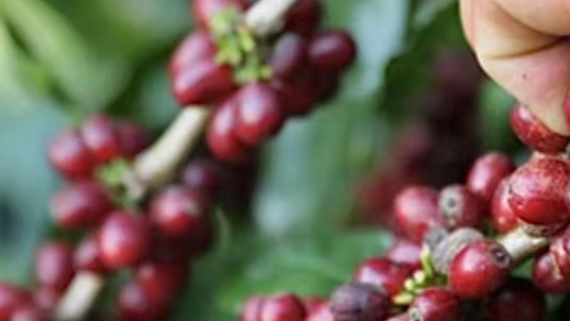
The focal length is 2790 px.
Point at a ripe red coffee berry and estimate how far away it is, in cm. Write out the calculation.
Location: (541, 191)
Edges: (529, 224), (554, 155)
Size in the image = sqrt((554 - 529)^2 + (224 - 155)^2) = 73 px
Actual size ≈ 1.6 cm
Distance from the camera = focal length * actual size / size in the image = 2790 * 1.6 / 73 = 61.2 cm
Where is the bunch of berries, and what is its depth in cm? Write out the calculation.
Location: (255, 64)
Edges: (182, 104), (321, 5)
Size in the image = sqrt((321 - 182)^2 + (104 - 5)^2) = 171 px
Actual size ≈ 4.5 cm
Distance from the camera = focal length * actual size / size in the image = 2790 * 4.5 / 171 = 73.4 cm
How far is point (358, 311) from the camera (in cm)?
66.3
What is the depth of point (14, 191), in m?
0.985
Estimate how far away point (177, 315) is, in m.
0.811
